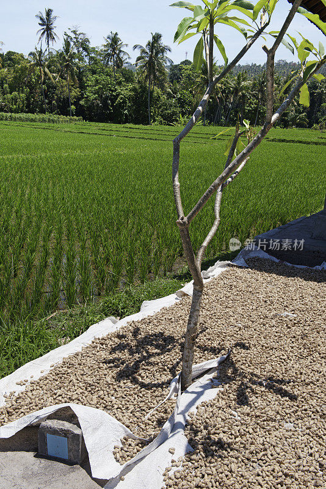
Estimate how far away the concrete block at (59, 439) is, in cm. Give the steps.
Opposite edges: (38, 444), (84, 444)
Physical size ≈ 20.5 cm
Apparent size = 84 - 38 = 46 px
Focal length ≈ 370 px
Distance from the camera = focal length × physical size / apparent size = 370 × 20.5 / 46 = 164.9 cm
